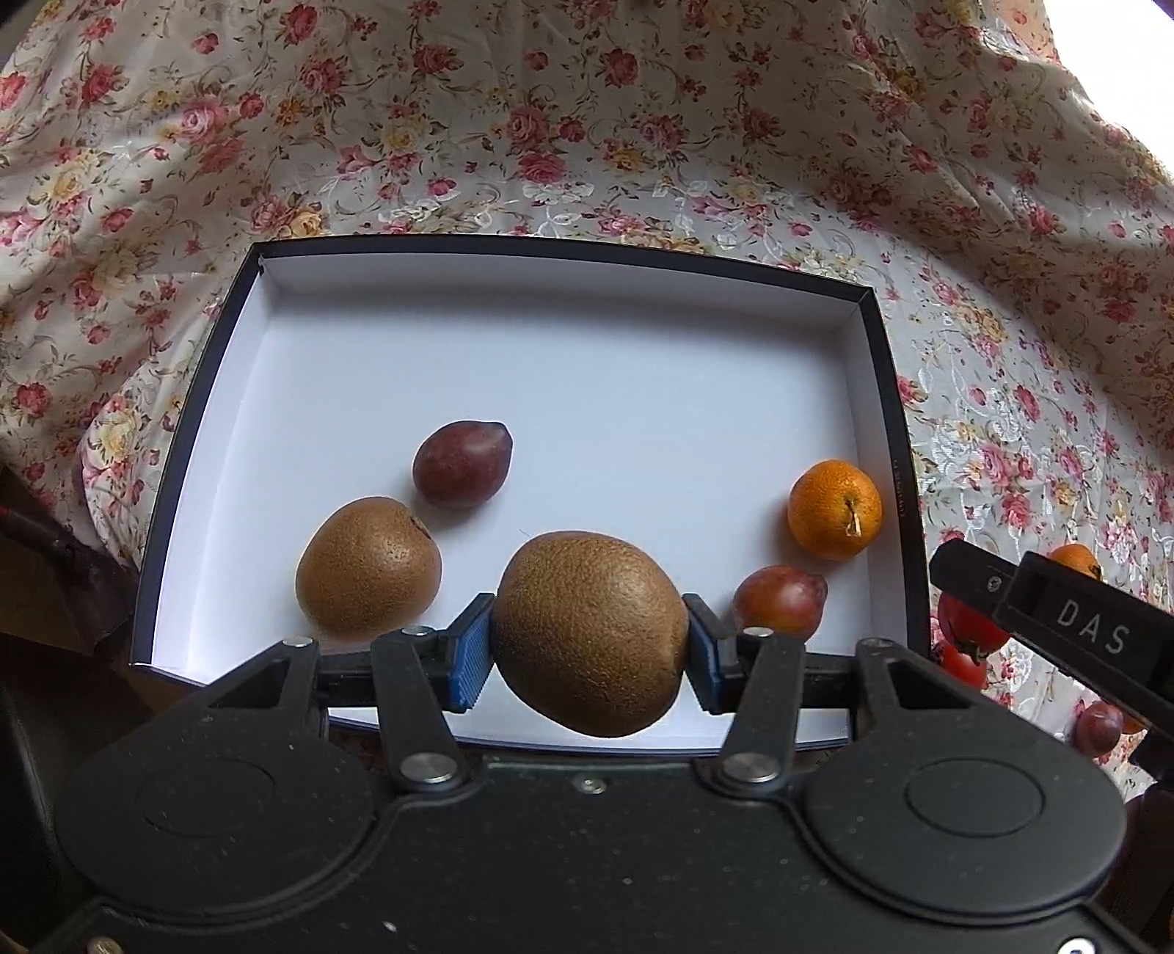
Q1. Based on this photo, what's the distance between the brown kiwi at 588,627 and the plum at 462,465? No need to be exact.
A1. About 11 centimeters.

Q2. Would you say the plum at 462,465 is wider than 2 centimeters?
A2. Yep.

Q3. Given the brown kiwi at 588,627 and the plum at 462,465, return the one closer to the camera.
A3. The brown kiwi.

